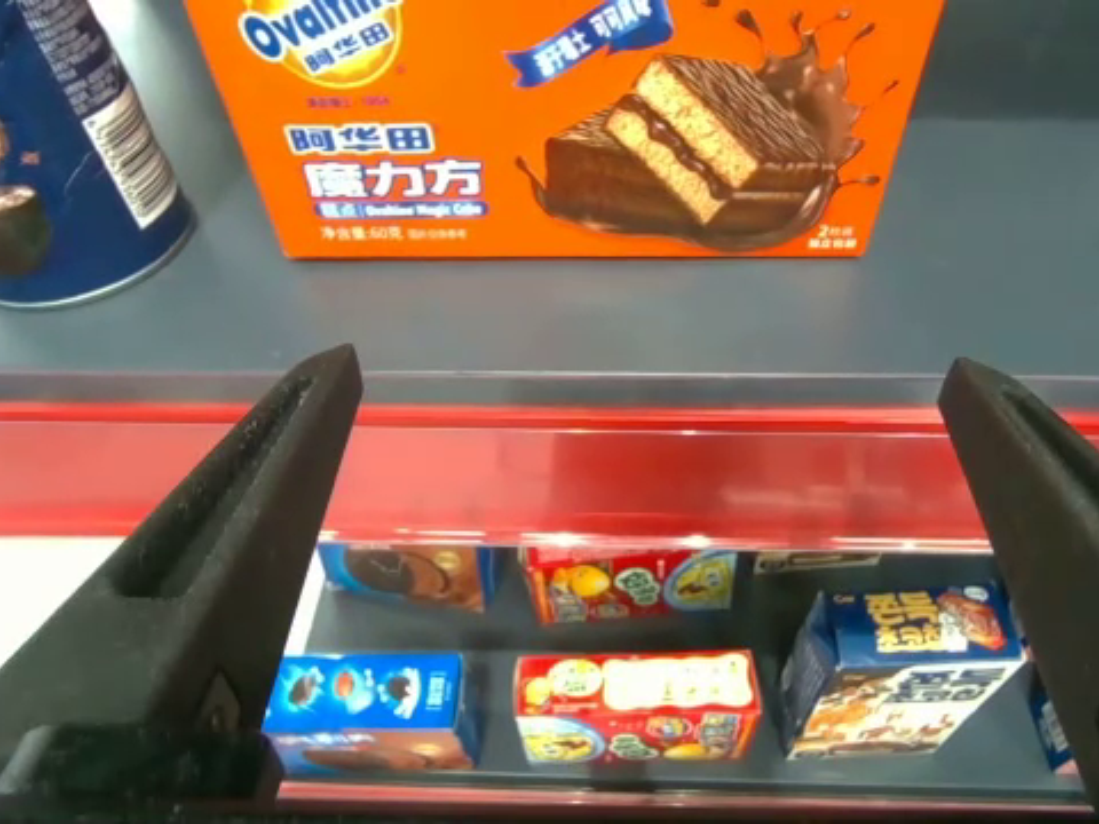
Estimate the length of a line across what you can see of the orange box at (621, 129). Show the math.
Real size ≈ 18.2 cm
Opposite edges: (236, 129), (903, 129)
Size in the image = 903 − 236 = 667 px
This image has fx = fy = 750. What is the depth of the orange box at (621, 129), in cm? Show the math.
Depth = focal length × real size / size in the image = 750 × 18.2 / 667 = 20.5 cm
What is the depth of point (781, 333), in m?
0.20
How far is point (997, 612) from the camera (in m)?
0.43
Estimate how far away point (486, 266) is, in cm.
22.8
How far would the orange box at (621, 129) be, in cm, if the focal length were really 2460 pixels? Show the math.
Depth = focal length × real size / size in the image = 2460 × 18.2 / 667 = 67.1 cm
